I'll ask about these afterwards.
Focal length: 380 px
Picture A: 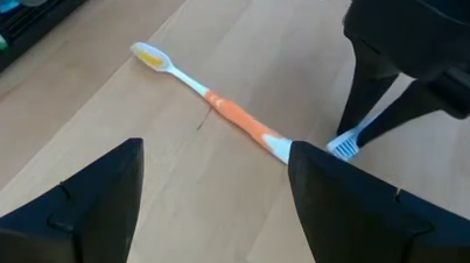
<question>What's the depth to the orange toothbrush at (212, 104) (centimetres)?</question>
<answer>I'd estimate 27.2 cm.</answer>
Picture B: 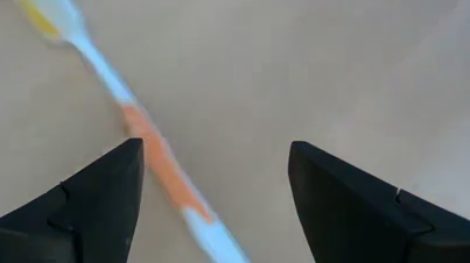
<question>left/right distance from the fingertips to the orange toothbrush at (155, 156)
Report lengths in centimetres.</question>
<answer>Roughly 2.1 cm left.</answer>
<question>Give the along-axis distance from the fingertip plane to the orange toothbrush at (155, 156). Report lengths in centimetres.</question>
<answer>The orange toothbrush at (155, 156) is 4.6 cm ahead.</answer>
